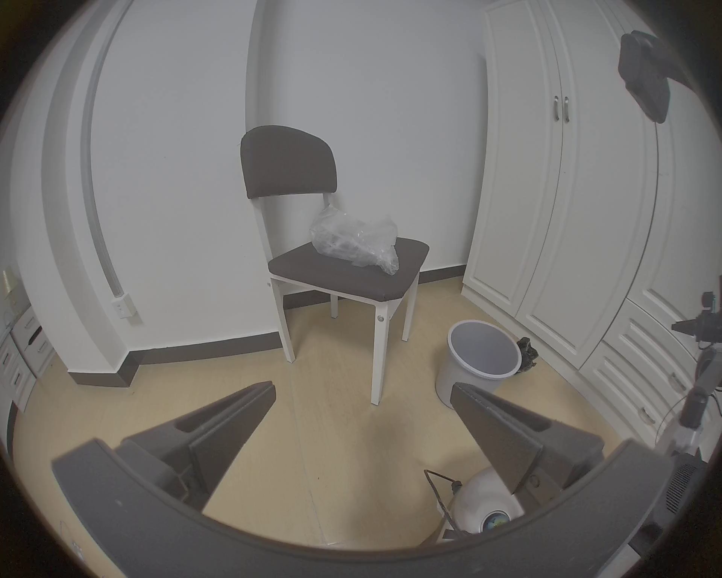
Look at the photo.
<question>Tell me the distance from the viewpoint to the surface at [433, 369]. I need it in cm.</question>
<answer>70.0</answer>
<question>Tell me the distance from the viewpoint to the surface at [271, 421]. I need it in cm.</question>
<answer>51.5</answer>
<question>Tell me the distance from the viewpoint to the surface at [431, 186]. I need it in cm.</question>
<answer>97.5</answer>
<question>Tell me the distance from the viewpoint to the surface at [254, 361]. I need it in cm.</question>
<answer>71.6</answer>
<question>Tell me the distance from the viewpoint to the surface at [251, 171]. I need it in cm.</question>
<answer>38.5</answer>
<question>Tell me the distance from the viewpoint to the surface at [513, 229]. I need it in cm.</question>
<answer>74.8</answer>
